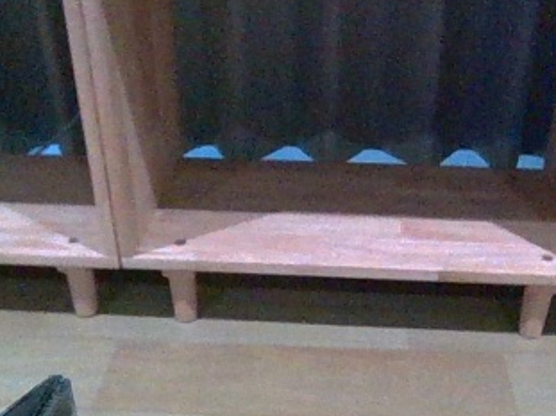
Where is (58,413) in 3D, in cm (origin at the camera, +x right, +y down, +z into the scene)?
(-3.0, 2.8, 9.6)

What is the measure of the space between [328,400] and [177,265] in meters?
0.255

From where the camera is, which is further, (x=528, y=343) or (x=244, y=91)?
(x=244, y=91)

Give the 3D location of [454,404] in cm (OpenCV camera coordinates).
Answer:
(20.4, 22.7, 80.4)

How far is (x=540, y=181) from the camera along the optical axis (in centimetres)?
104.4

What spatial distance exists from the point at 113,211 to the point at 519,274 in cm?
50.6

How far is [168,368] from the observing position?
2.829ft

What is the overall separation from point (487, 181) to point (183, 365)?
0.519 meters

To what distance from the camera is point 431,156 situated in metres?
1.122

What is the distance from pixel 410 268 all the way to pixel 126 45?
1.427ft

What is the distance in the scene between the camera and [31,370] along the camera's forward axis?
33.97 inches

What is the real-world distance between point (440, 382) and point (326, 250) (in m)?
0.218

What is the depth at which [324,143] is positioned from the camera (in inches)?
44.47

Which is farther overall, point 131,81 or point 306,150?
point 306,150

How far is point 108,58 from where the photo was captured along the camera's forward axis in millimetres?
793

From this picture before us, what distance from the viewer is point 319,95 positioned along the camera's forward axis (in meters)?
1.096

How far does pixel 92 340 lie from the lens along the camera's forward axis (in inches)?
35.57

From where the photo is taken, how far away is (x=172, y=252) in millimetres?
917

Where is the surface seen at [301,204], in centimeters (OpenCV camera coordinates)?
(3.3, -0.4, 101.1)

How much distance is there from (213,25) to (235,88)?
98 mm
